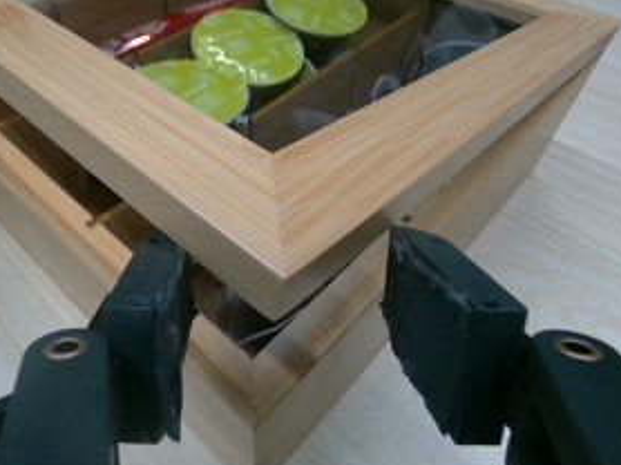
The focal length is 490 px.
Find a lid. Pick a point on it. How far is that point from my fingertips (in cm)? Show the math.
Where the fingertips would meet: at (285, 258), depth ≈ 11.2 cm
Lid: at (242, 43), depth ≈ 22.5 cm
Forward = object depth - fingertip depth = 22.5 - 11.2 = 11.3 cm
Right of the fingertips ≈ -1.1 cm
Down from the fingertips ≈ -9.3 cm
Total distance = sqrt(forward^2 + right^2 + down^2) = sqrt(11.3^2 + (-1.1)^2 + (-9.3)^2) = 14.7 cm
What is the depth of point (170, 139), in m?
0.10
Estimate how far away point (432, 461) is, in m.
0.17
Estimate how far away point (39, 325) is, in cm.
21.4
